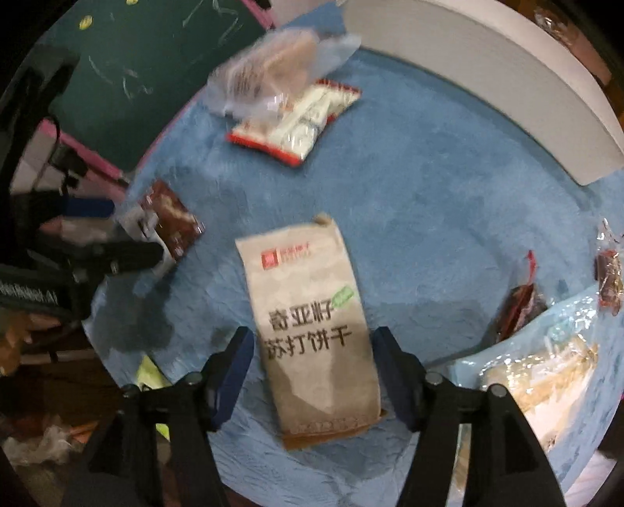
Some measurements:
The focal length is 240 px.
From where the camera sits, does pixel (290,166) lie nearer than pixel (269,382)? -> no
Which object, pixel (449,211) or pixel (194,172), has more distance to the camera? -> pixel (194,172)
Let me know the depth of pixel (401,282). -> 127 millimetres
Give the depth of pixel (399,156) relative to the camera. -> 138 millimetres
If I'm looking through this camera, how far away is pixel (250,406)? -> 127 millimetres
